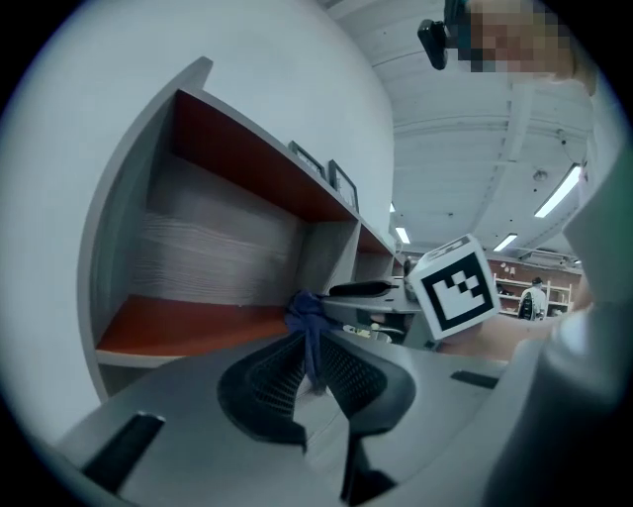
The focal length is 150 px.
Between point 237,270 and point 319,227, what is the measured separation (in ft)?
0.63

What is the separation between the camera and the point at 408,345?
115mm

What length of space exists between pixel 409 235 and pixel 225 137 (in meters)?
4.66

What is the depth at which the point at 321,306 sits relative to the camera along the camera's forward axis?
0.19 meters

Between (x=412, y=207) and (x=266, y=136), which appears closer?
(x=266, y=136)

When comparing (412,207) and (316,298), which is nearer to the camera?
(316,298)

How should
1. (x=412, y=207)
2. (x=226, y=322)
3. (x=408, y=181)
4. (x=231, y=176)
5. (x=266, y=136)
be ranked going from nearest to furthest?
(x=266, y=136) < (x=226, y=322) < (x=231, y=176) < (x=408, y=181) < (x=412, y=207)

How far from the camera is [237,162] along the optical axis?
16.2cm

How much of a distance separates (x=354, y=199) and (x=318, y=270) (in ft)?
1.00

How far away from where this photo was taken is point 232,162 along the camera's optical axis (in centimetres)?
16.2

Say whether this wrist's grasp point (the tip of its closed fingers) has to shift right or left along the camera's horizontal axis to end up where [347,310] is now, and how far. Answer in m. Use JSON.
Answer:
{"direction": "right", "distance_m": 0.027}

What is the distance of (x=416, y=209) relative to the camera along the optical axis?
266.5cm

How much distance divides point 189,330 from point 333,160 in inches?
19.48

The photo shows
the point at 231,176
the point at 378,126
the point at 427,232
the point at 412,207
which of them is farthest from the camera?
the point at 427,232

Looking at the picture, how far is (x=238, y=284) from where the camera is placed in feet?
0.81

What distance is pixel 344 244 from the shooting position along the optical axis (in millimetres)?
280

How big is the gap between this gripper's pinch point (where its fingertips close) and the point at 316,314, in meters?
0.09

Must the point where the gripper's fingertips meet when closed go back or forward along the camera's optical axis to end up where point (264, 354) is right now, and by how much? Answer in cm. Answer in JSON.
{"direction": "back", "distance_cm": 4.3}

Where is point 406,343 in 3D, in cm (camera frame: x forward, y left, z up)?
(11.6, -8.5, -8.4)

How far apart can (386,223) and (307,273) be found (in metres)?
0.69

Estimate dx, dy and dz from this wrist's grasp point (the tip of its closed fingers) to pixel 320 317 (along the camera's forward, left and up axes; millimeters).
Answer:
(81, 3, -31)

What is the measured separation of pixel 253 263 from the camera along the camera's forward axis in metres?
0.27

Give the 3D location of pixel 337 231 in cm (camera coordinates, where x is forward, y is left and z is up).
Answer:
(29.7, -4.1, 4.7)

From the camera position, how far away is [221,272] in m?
0.22

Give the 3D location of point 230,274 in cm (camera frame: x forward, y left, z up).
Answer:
(23.5, 14.9, -3.5)

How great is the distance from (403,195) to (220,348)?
10.226 feet
